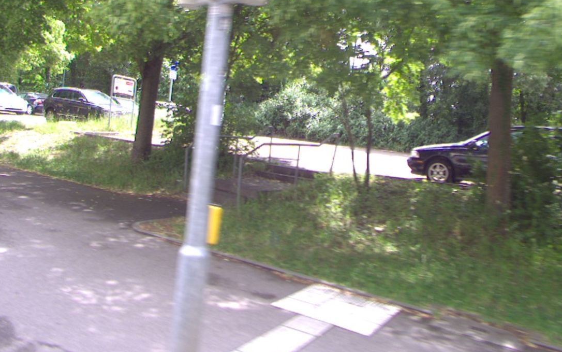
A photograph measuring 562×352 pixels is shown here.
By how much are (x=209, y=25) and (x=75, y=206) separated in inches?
232

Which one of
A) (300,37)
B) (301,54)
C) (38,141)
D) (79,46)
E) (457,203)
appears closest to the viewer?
(300,37)

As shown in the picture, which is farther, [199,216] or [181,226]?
[199,216]

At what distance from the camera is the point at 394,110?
12064 millimetres

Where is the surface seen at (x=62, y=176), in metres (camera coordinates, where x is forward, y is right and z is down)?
(10.85, -4.64, 0.00)

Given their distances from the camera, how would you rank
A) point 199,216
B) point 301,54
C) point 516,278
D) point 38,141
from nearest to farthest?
point 516,278 < point 301,54 < point 199,216 < point 38,141

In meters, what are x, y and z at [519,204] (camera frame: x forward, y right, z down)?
(7.94, 3.69, 0.42)

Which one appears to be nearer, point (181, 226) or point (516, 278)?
point (516, 278)

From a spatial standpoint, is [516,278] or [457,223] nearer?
[516,278]

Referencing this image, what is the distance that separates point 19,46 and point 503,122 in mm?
8646

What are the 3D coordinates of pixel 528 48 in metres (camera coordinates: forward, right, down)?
(3.89, 1.90, -0.94)

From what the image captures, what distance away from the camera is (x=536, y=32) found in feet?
11.4

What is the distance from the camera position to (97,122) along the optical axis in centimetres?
1849

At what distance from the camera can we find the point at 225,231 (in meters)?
7.10

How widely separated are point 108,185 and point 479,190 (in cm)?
694

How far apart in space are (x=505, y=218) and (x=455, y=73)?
15.1 ft

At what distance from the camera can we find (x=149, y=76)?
40.0 ft

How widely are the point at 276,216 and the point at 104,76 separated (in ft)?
117

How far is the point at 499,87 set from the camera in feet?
26.0

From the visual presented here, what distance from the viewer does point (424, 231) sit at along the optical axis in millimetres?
7606

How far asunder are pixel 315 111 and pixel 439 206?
902 inches

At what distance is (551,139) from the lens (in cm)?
860

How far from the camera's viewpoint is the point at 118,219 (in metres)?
7.28
